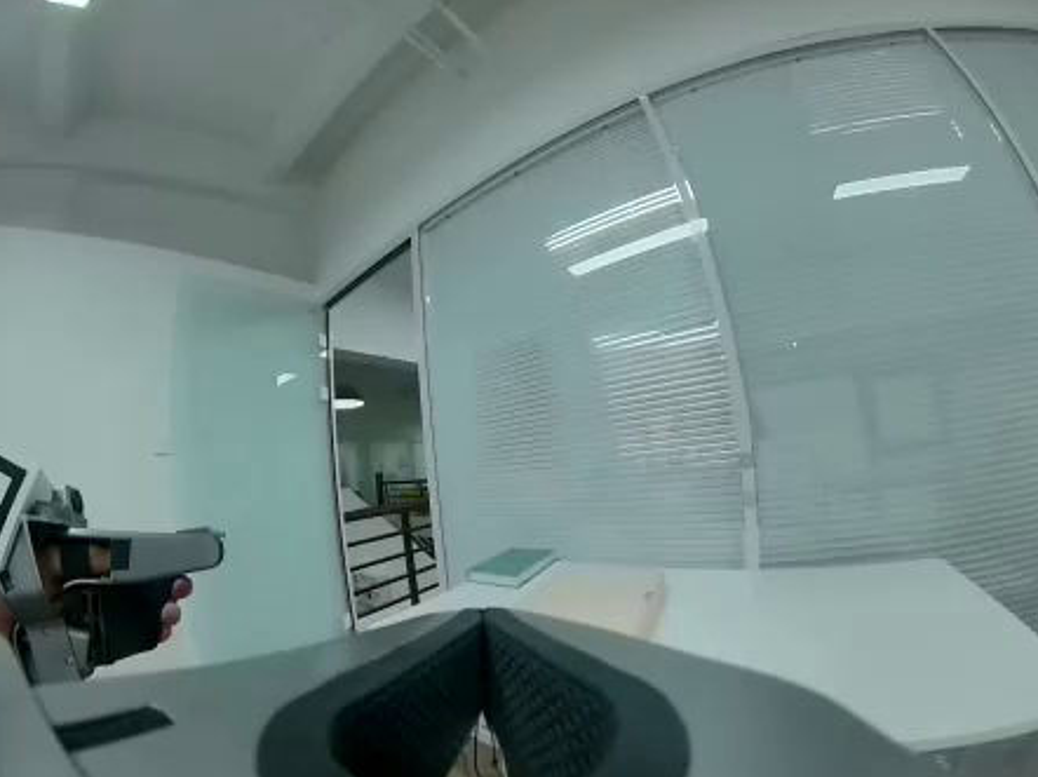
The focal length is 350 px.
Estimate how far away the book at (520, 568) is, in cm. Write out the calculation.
True size ≈ 21.7 cm
Endpoints: (473, 568), (548, 568)
Size in the image = 548 - 473 = 75 px
Distance from the camera = focal length × true size / size in the image = 350 × 21.7 / 75 = 101.3 cm
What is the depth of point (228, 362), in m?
1.698
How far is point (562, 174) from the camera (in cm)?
111.3
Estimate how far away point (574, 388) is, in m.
1.092
